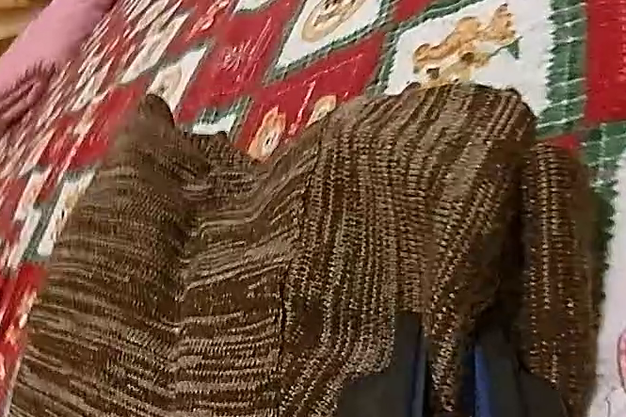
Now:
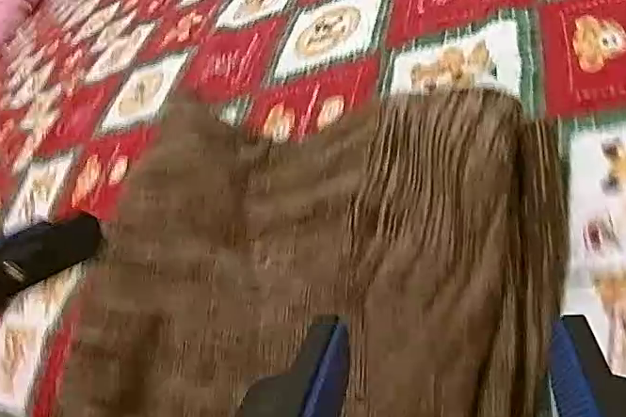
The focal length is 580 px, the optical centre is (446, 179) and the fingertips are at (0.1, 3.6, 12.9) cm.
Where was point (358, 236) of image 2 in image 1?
[283, 330]
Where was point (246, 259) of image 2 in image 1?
[164, 346]
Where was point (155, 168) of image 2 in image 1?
[82, 215]
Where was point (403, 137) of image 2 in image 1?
[350, 173]
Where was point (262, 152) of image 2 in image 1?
[208, 188]
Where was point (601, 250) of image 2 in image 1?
out of view
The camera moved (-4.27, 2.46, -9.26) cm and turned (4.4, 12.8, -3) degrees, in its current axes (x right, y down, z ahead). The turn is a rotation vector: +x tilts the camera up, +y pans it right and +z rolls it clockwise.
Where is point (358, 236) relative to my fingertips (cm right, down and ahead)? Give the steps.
Match in image 1: (283, 330)
Lens distortion: small
With the camera's turn undone = (283, 330) rotated by (-4.4, -12.8, 3) degrees = (115, 383)
Disparity in x = 115 - 358 = -243 px
Pixels from centre = 115 - 446 = -331 px
Depth = (focal length · move right - pixels from centre · move ahead) / disparity = (580 · (-4.27) - (-331) · (-9.26)) / (-243) = (-2476.6 - 3065.06) / (-243) = -5541.66 / (-243) = 22.8 cm
Right of the camera = (x - centre x) · depth / focal length = (358 - 446) · 22.8 / 580 = -3.5 cm
Down from the camera = (y - centre y) · depth / focal length = (236 - 179) · 22.8 / 580 = 2.2 cm
From the fingertips = (right, down, depth) - fingertips = (-3.5, 2.2, 22.8) - (0.1, 3.6, 12.9) = (-3.6, -1.4, 9.9) cm
Between the fingers? no
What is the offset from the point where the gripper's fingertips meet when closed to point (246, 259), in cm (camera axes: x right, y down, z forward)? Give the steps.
Match in image 1: (164, 346)
Lens distortion: large, but it mostly cancels out here
With the camera's turn undone = (164, 346) rotated by (-4.4, -12.8, 3) degrees = (-42, 405)
Disparity in x = -42 - 246 = -288 px
Pixels from centre = -42 - 446 = -488 px
Depth = (focal length · move right - pixels from centre · move ahead) / disparity = (580 · (-4.27) - (-488) · (-9.26)) / (-288) = (-2476.6 - 4518.88) / (-288) = -6995.48 / (-288) = 24.3 cm
Right of the camera ≈ -8.8 cm
Down from the camera ≈ 3.5 cm
From the fingertips = (right, down, depth) - fingertips = (-8.8, 3.5, 24.3) - (0.1, 3.6, 12.9) = (-8.9, -0.1, 11.4) cm
Between the fingers? no
